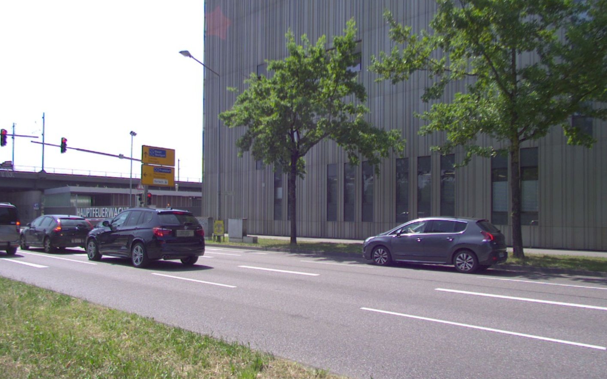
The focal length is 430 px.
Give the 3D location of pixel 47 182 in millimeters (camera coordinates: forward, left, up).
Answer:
(60479, 37389, 1046)

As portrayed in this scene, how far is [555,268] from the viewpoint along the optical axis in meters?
13.0

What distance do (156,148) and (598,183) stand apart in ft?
81.9

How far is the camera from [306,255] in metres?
18.2

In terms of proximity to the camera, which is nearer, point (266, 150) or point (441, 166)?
point (266, 150)

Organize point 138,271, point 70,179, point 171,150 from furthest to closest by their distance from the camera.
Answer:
point 70,179
point 171,150
point 138,271

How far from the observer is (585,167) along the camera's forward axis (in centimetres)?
1967

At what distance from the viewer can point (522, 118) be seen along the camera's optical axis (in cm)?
1471

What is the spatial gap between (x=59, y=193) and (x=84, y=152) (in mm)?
34073

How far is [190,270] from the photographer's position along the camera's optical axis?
11310mm

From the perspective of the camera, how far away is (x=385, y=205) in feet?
83.7

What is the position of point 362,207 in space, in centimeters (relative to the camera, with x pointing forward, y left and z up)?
(2649, -360, -109)

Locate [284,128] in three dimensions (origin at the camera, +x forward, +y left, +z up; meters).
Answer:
(19.06, 0.87, 2.65)

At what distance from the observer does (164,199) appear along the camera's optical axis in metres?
63.1

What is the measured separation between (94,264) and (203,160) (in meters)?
24.4

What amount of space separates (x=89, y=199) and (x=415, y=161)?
52425 millimetres

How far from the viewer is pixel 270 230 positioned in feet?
102

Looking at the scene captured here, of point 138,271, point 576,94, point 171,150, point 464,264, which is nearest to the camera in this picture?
point 138,271

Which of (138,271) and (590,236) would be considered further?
(590,236)

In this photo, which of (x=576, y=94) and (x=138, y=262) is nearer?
(x=138, y=262)

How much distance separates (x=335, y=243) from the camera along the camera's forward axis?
2336cm

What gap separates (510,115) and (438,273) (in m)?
6.47

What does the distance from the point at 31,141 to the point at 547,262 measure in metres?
24.9
